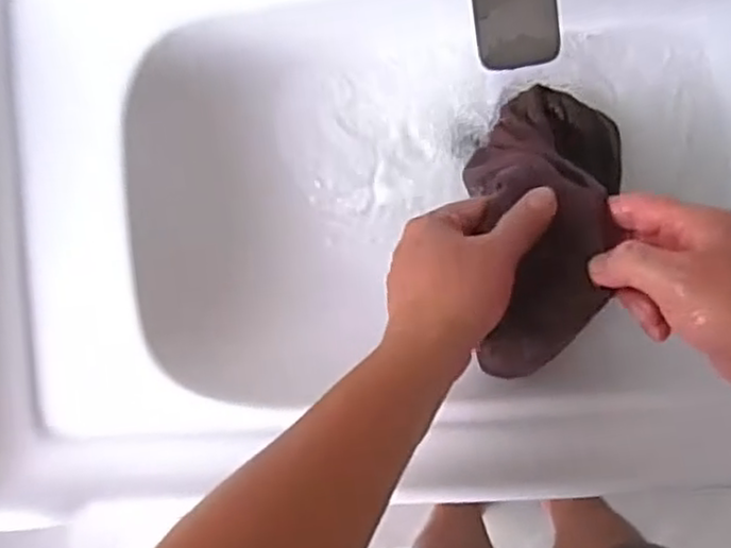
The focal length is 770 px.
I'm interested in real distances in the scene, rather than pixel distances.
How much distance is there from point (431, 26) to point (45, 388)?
15.94 inches

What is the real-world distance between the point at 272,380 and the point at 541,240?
0.258 metres

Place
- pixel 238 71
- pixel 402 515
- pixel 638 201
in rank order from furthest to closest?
pixel 402 515, pixel 238 71, pixel 638 201

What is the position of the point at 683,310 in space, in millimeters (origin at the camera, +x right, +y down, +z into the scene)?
(171, 20, 421)

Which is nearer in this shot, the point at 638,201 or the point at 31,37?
the point at 638,201

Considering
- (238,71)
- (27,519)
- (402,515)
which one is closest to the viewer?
(27,519)

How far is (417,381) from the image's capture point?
0.424 meters

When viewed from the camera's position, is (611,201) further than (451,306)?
Yes

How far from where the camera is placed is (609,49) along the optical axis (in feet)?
2.019

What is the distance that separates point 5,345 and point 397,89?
1.187 feet

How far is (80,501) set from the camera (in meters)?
0.528

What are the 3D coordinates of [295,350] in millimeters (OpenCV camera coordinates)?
(-58, 64, 638)

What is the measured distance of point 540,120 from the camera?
61.0 centimetres

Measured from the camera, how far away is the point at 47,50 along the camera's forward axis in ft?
1.832

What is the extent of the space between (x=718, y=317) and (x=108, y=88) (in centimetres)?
43.8

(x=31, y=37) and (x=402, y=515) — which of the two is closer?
(x=31, y=37)

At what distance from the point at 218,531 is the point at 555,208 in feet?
0.911

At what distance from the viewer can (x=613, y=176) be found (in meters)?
0.604

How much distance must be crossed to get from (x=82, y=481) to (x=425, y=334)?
0.277 metres

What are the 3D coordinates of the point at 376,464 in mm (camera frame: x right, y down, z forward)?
(6, 99, 403)

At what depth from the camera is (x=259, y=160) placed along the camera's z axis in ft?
2.078

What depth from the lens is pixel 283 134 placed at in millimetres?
636

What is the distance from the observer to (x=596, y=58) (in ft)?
2.032
